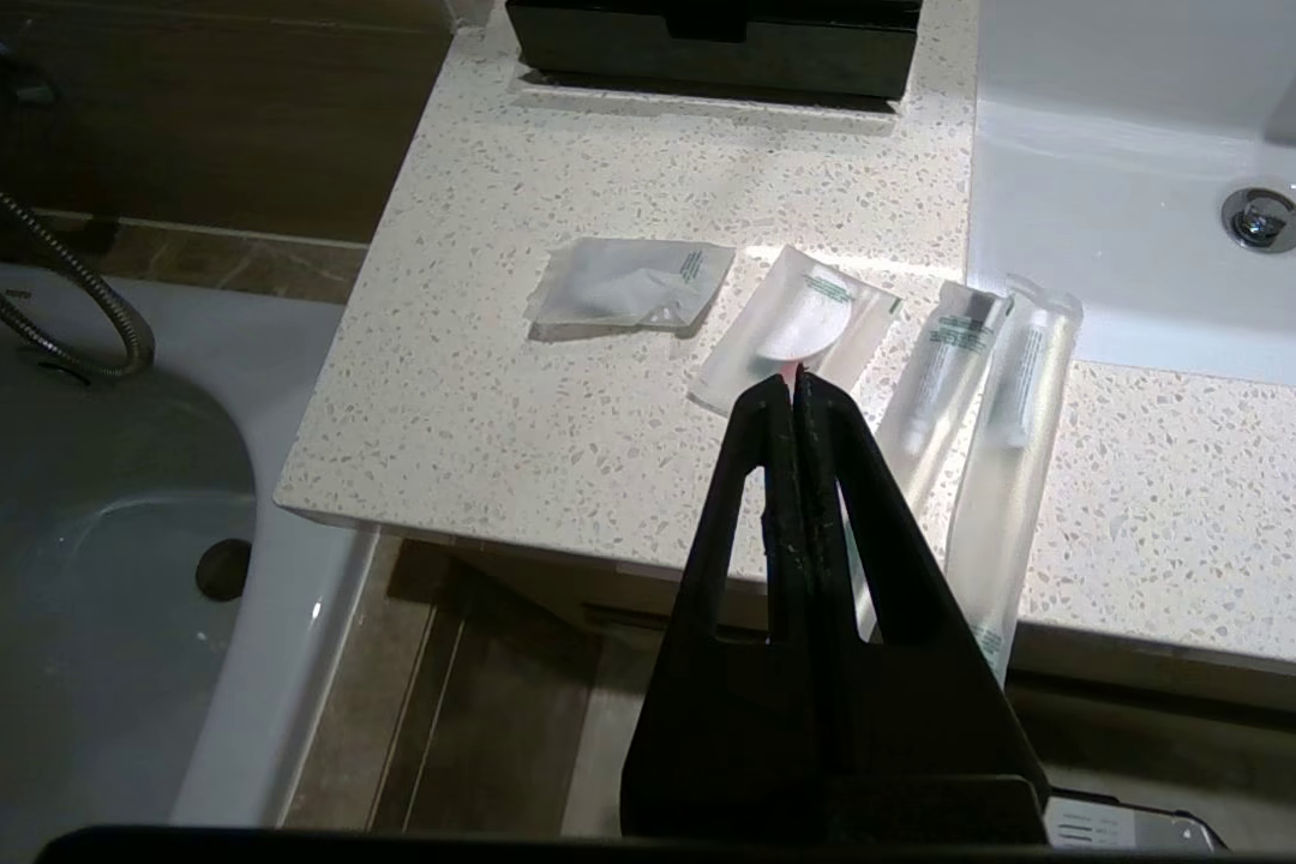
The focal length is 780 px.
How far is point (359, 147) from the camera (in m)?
0.626
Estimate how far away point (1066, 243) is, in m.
0.518
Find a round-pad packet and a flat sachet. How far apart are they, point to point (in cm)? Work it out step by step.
Round-pad packet: at (801, 330), depth ≈ 37.4 cm
Flat sachet: at (630, 283), depth ≈ 38.0 cm
Gap in the image plane ≈ 8.5 cm
Depth gap = 38.0 − 37.4 = 0.6 cm
Total distance = √(gap in the image plane² + depth gap²) = √(8.5² + 0.6²) = 8.5 cm
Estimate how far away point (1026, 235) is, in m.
0.521
